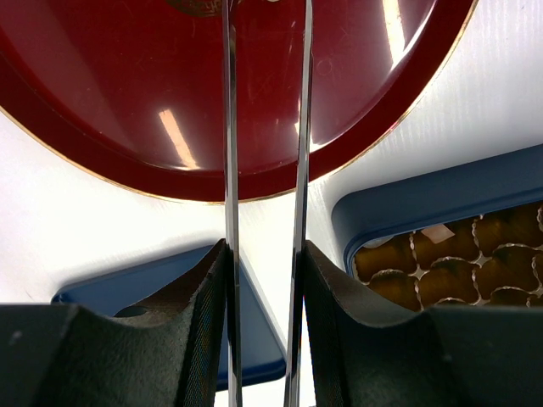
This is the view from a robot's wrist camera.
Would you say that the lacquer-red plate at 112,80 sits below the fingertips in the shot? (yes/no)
No.
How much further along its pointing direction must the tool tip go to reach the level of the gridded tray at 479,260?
0.034 meters from the fingertips.
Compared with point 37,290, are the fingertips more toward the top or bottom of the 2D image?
The fingertips are closer to the top edge than point 37,290.
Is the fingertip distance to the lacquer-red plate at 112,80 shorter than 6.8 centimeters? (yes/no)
No
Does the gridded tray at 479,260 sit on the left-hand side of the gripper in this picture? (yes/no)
No
